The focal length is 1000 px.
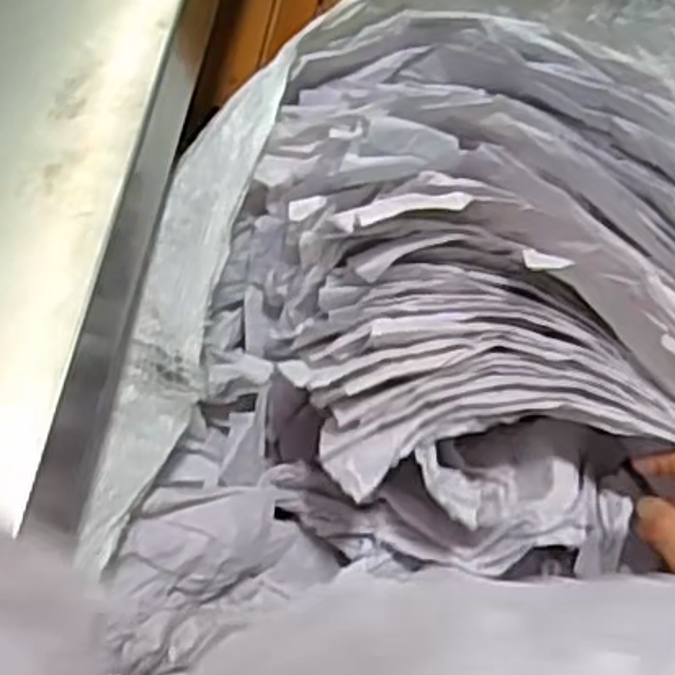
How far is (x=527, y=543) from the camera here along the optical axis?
0.595 metres

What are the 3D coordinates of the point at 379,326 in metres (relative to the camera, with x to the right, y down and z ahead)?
(0.023, -0.006, 0.533)

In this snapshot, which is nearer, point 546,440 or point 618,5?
point 618,5

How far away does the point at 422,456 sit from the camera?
0.548 meters

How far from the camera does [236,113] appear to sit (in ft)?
1.859

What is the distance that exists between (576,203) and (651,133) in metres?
0.057

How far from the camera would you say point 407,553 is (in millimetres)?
639

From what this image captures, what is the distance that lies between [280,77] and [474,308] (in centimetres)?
17.2

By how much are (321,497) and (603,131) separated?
0.287 m

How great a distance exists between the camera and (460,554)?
62.5 cm

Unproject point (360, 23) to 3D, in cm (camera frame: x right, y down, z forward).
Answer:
(1.3, -18.3, 57.3)

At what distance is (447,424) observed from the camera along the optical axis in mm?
544

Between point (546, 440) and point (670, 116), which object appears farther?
point (546, 440)

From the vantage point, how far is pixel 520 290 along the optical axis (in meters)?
0.563

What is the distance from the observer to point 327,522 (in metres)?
0.647

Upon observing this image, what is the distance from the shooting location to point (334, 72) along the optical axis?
0.578 metres

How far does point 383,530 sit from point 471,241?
0.690 feet

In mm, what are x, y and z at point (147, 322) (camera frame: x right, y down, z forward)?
(-103, -8, 539)

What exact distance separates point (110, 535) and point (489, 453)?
252mm

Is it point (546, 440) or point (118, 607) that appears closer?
point (118, 607)

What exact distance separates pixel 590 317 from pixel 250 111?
0.226 m
